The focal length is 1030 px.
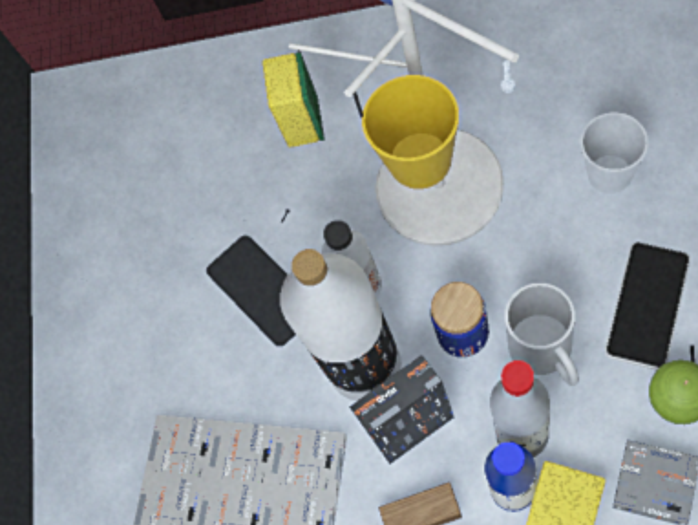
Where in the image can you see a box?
[656,483]

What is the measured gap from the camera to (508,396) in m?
0.952

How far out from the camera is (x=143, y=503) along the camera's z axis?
1.171 m

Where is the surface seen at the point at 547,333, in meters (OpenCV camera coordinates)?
(0.229, 0.082, 1.176)

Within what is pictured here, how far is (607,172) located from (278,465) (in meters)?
0.500

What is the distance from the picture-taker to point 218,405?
1.219 metres

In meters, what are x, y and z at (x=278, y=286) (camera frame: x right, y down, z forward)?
(-0.085, 0.029, 1.254)

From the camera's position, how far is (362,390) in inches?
45.10

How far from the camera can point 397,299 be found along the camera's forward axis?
1230 mm

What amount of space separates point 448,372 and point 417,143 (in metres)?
0.295

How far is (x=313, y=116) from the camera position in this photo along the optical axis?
105.6cm

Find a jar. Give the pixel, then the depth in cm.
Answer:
[459, 319], 110.3 cm

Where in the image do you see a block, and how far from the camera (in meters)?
[419, 513], 1.095 meters

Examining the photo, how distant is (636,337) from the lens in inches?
45.31

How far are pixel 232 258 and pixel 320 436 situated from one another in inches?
10.08

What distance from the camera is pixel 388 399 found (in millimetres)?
1029
